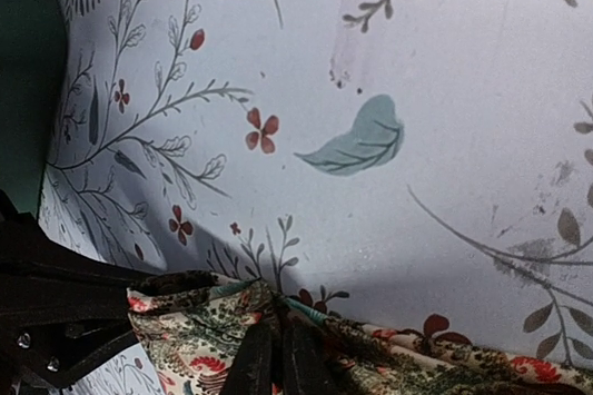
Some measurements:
(1) How much should the hand move up or down, in its own frame, to line up with the fabric at <193, 318> (inches)?
Solution: To bring the jaws onto the fabric at <193, 318> vertically in the wrist view, the gripper should travel 0.1 inches up.
(2) Compute the lateral displacement of the fabric at <193, 318> from the center of the fingertips. I need it in inches.
Solution: Seen from the wrist camera, the fabric at <193, 318> is offset from the fingertips by 0.9 inches left.
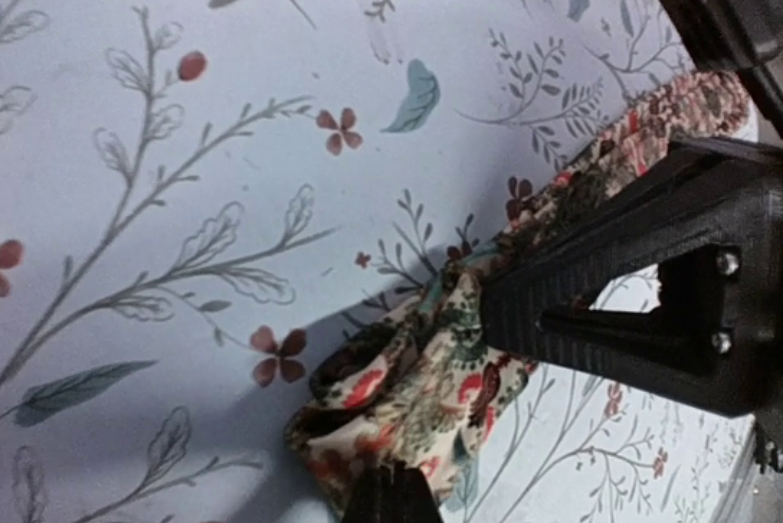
(3) How much should the hand move up or down, in its own frame, to line up with the fabric at <416, 389> (inches)?
Solution: To bring the jaws onto the fabric at <416, 389> vertically in the wrist view, the gripper should travel 0.5 inches up.
(4) Compute the lateral displacement of the fabric at <416, 389> from the center of the fingertips. I need it in inches.
Solution: Seen from the wrist camera, the fabric at <416, 389> is offset from the fingertips by 0.2 inches right.
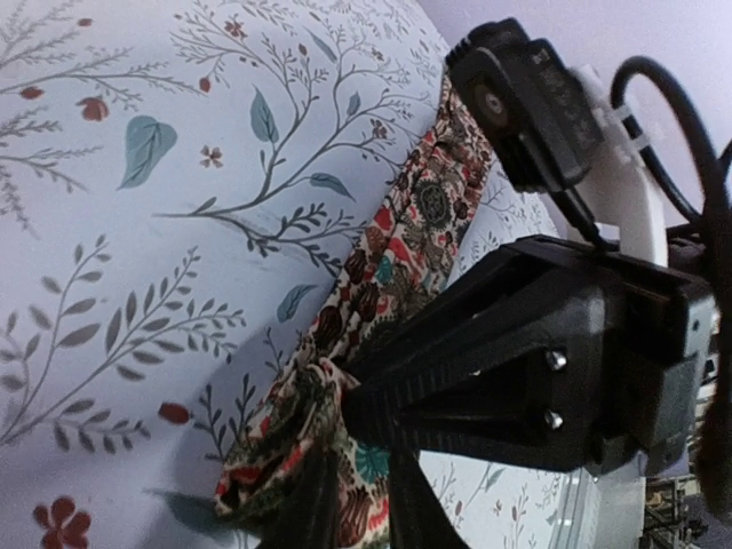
(5) How much should the hand move up or down, in its own frame, to line up with the fabric at <400, 263> (inches)?
Solution: To bring the jaws onto the fabric at <400, 263> vertically in the wrist view, the gripper should travel 0.4 inches up.
(6) Compute the lateral displacement of the fabric at <400, 263> from the center of the fingertips. I need it in inches.
Solution: Seen from the wrist camera, the fabric at <400, 263> is offset from the fingertips by 0.7 inches right.
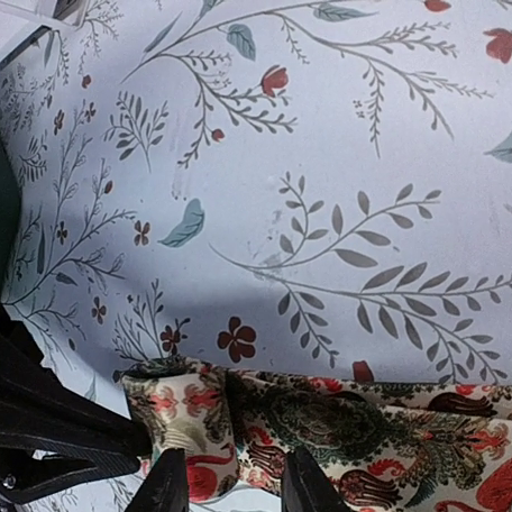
(7) Compute the lateral displacement of the fabric at <431, 459> from the center of the fingertips. I need it in inches.
Solution: Seen from the wrist camera, the fabric at <431, 459> is offset from the fingertips by 2.0 inches right.
